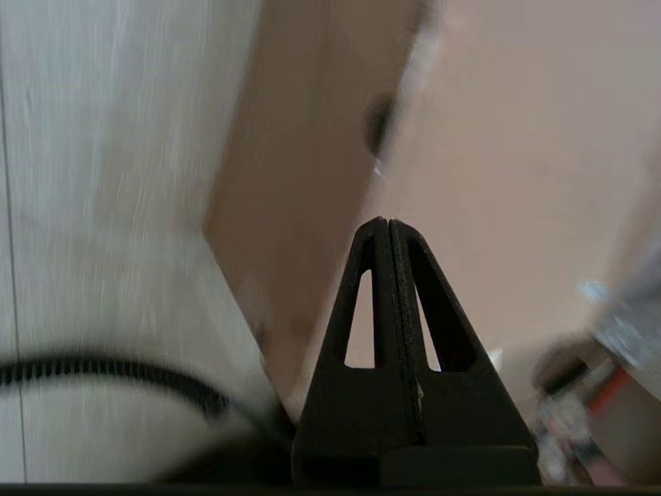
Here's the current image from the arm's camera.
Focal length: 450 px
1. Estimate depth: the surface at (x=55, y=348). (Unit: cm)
35 cm.
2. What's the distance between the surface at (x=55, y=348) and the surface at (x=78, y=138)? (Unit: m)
0.17 m.
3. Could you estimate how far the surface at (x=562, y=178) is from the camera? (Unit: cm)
29 cm.
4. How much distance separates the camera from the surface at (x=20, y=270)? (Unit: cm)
30 cm.
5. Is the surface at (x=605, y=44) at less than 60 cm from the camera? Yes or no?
Yes.
